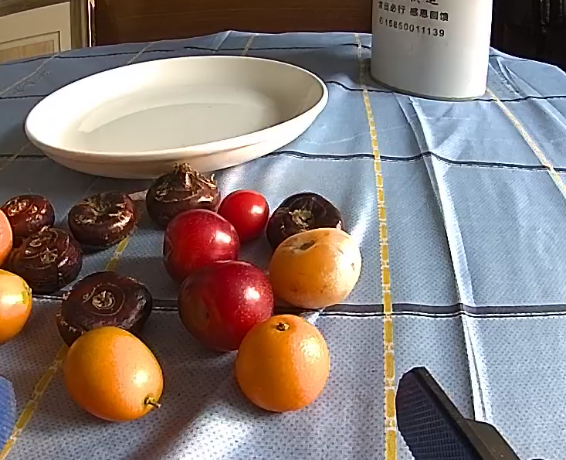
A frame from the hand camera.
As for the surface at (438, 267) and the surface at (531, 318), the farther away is the surface at (438, 267).
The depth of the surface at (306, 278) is 216 millimeters.
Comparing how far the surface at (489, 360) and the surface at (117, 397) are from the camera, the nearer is the surface at (117, 397).
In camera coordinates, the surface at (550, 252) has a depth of 267 millimeters.
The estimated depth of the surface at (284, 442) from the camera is 170 millimeters.
